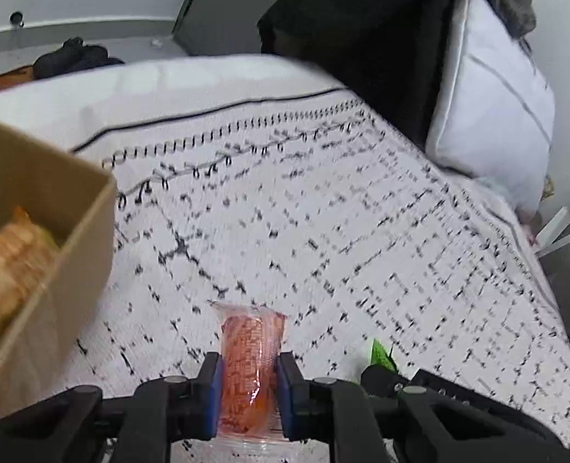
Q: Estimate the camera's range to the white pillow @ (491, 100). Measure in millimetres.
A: Around 516 millimetres.
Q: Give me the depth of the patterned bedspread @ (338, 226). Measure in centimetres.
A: Around 36.0 centimetres.
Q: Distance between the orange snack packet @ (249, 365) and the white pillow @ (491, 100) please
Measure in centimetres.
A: Around 54.5 centimetres.
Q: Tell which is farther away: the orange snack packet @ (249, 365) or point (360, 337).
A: Point (360, 337).
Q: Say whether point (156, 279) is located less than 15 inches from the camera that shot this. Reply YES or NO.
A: YES.
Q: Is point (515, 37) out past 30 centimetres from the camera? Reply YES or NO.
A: YES.
